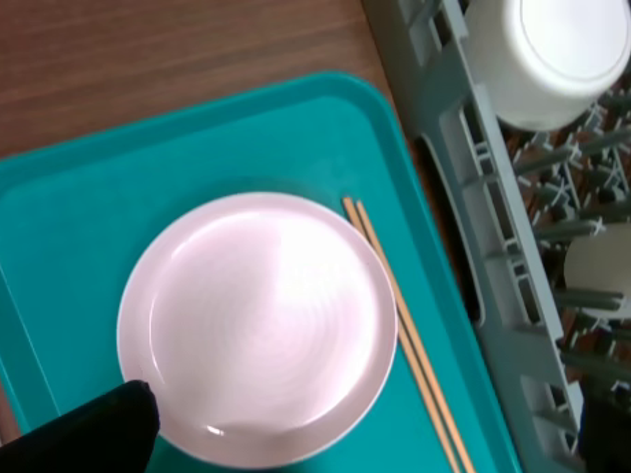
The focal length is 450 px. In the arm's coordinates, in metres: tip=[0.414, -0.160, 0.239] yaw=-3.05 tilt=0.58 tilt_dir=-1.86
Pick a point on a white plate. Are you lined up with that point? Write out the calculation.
White plate: pixel (257, 335)
Where the gripper would land: (292, 317)
Error right in the picture ≈ -0.024 m
Error up in the picture ≈ -0.013 m
Picture right, in the arm's axes = (cos(yaw), sin(yaw)) = (cos(-3.05), sin(-3.05)) = (-0.996, -0.091)
Picture up, in the arm's axes = (-sin(yaw), cos(yaw)) = (0.091, -0.996)
Move = error right × picture right + error up × picture up = -0.024 × (-0.996, -0.091) + (-0.013) × (0.091, -0.996) = (0.023, 0.015) m
Goal = tip + move = (0.414, -0.160) + (0.023, 0.015) = (0.437, -0.145) m
Length of the move = √(0.023² + 0.015²) = 0.027 m
Lined up (within 0.02 m)? 0.027 ≥ 0.02, so no
